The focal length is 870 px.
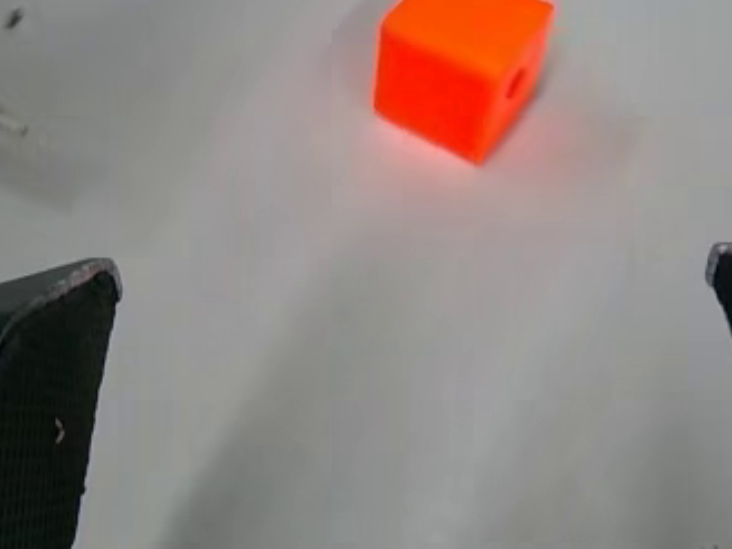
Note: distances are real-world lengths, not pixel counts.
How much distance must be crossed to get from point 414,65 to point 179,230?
2.45 inches

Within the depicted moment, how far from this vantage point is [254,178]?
0.630ft

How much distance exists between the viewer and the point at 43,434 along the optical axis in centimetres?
7.9

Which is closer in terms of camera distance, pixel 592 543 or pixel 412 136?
pixel 592 543

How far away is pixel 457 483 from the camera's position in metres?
0.15

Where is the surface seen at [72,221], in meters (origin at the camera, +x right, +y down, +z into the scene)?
(-0.062, -0.011, 0.181)

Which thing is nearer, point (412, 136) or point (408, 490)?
point (408, 490)

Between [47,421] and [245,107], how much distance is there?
5.36 inches

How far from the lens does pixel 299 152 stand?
19.8 centimetres

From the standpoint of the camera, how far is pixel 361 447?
15.7 cm

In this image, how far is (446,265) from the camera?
7.17 inches

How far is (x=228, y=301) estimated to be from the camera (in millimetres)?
173

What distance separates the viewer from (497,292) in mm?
179

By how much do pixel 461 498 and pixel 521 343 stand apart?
1.35 inches

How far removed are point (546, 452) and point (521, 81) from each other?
0.285ft

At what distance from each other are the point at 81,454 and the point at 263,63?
0.14 meters

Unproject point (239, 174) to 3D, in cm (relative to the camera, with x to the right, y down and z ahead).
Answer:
(-2.8, -2.2, 19.2)

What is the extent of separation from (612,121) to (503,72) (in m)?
0.04

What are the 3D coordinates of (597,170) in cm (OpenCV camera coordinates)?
(5.3, -2.4, 20.1)

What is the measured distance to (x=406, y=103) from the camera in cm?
19.8

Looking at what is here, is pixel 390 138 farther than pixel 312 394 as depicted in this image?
Yes
